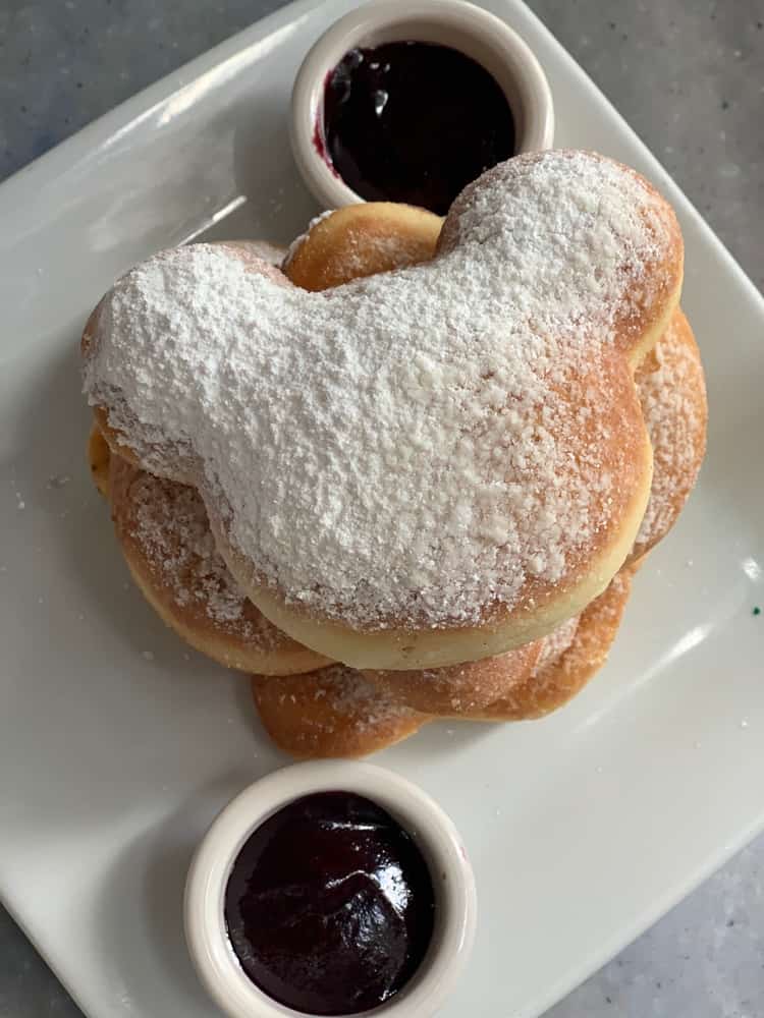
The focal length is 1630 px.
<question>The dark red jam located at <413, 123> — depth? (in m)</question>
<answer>0.396 meters</answer>
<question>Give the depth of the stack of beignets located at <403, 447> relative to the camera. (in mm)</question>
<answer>310 millimeters</answer>
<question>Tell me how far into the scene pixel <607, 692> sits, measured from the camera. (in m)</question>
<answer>0.405 meters</answer>
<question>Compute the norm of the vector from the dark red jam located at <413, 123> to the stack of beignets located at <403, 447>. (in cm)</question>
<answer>11.9 centimeters</answer>
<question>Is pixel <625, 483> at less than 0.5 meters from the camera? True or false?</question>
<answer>true</answer>
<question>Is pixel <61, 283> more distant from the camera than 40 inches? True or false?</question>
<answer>false</answer>
